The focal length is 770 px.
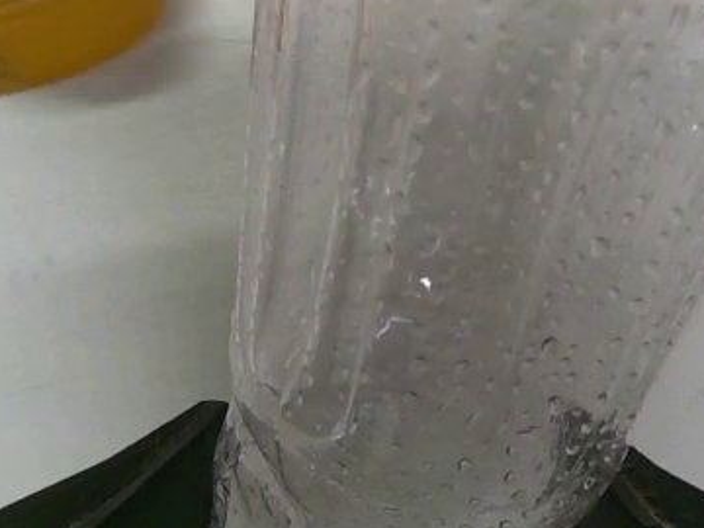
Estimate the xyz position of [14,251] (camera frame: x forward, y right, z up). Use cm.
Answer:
(16.5, -6.9, 0.2)

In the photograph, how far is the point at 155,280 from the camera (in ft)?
0.55

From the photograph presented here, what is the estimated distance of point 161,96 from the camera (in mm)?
151

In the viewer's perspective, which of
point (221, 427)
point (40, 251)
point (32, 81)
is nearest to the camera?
point (32, 81)

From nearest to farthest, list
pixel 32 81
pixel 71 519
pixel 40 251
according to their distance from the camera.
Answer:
pixel 71 519
pixel 32 81
pixel 40 251

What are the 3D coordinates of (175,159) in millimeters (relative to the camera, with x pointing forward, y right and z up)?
(156, -34, 20)

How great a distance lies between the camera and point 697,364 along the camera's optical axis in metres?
0.17

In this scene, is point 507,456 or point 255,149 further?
point 255,149

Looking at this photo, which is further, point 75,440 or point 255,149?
point 75,440

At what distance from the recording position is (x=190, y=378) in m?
0.18

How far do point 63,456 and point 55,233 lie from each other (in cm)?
5.8

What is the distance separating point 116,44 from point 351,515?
0.08 meters

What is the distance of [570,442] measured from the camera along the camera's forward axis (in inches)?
4.77

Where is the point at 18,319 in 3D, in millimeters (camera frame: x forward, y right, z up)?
(171, -72, -12)

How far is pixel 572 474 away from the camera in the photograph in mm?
119

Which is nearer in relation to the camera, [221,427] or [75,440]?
[221,427]

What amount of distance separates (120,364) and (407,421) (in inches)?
3.33

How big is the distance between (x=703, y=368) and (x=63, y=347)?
0.14m

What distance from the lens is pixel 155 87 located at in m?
0.15

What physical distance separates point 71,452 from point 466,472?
0.359ft

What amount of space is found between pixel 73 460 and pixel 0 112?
0.271ft

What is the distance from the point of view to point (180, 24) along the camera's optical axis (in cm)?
14.6

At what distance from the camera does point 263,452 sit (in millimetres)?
127
